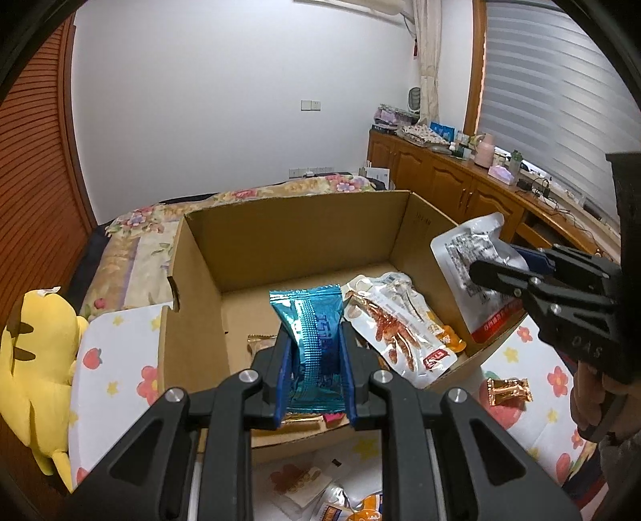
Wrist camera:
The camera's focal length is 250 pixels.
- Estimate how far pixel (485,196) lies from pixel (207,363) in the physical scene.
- 1507 millimeters
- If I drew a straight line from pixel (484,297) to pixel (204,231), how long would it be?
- 280 millimeters
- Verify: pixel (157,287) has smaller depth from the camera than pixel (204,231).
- no
